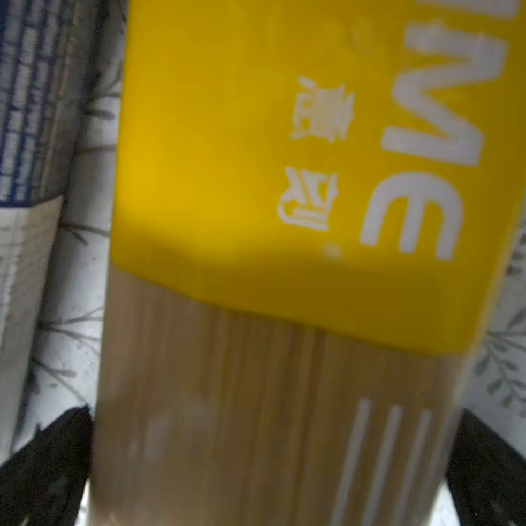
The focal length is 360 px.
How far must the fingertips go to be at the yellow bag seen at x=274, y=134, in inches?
About 2.9 inches.
